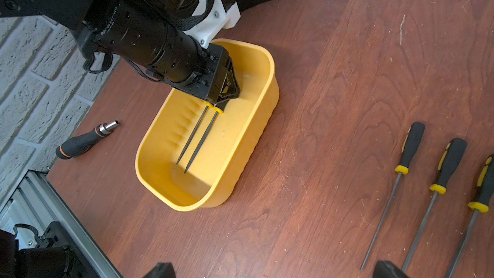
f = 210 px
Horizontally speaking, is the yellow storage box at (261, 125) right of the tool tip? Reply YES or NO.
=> NO
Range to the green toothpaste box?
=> The camera can't see the green toothpaste box from here.
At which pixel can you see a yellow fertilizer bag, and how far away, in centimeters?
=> This image doesn't seem to have a yellow fertilizer bag in it.
